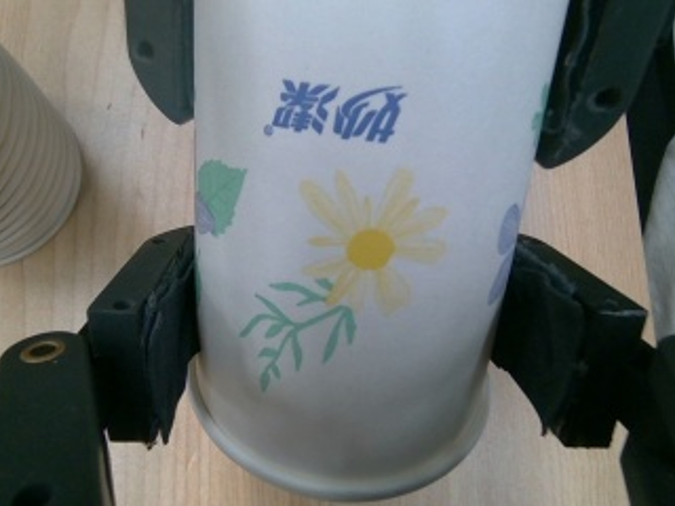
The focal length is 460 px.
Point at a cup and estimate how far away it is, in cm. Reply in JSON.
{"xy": [372, 100], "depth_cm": 5.0}
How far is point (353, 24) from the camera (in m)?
0.047
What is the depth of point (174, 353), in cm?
7.2
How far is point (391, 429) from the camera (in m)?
0.067
